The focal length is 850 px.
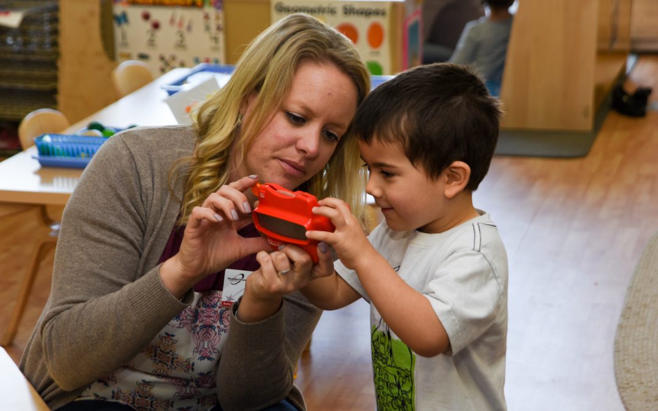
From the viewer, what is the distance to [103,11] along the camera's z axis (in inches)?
167

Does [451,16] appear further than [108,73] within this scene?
Yes

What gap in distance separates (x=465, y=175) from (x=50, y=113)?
77.8 inches

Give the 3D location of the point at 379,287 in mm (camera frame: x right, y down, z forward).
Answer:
(69, 114, 1175)

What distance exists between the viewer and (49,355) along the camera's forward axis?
1.42 m

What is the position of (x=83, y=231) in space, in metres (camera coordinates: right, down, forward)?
(-0.42, 0.05, 1.47)

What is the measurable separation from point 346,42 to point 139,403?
0.77 meters

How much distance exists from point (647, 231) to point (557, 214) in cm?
43

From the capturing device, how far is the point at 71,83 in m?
4.47

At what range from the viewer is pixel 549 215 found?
399 centimetres

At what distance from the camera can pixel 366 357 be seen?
2855 mm

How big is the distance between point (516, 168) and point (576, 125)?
867mm

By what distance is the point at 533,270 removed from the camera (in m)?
3.42

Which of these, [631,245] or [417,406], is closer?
[417,406]

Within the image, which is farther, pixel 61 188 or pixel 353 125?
pixel 61 188

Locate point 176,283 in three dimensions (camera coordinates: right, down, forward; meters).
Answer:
(-0.24, 0.13, 1.37)

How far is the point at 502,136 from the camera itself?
5238mm

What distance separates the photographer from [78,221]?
147 cm

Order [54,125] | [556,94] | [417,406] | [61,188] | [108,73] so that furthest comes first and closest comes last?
1. [556,94]
2. [108,73]
3. [54,125]
4. [61,188]
5. [417,406]

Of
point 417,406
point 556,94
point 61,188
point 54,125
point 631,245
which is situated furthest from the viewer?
point 556,94

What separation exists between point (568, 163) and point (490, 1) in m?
1.20

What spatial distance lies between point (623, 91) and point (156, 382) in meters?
4.82

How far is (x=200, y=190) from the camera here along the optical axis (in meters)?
1.55
